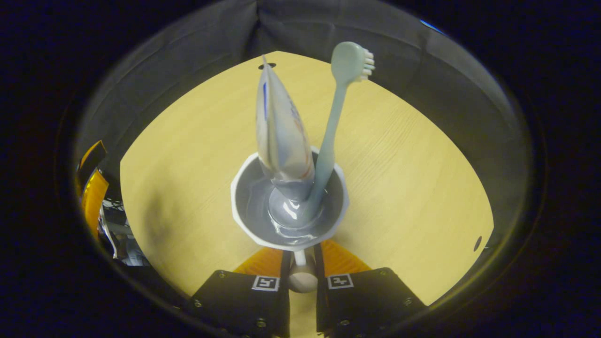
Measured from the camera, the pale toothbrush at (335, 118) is 8.4 centimetres away.
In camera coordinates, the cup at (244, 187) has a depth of 11.0 centimetres.
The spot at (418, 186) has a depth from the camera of 20.1 centimetres.
